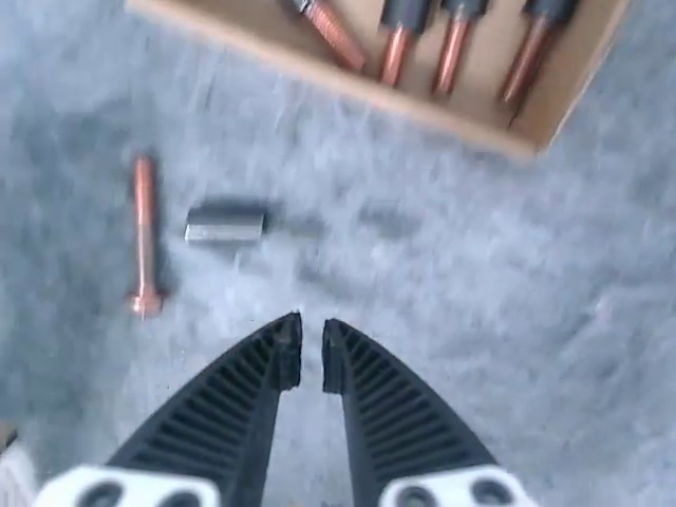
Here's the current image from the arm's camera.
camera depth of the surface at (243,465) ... 7.9 cm
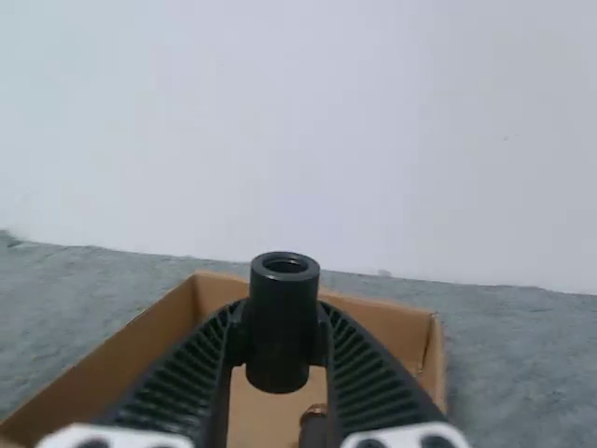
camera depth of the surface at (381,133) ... 35.6 cm
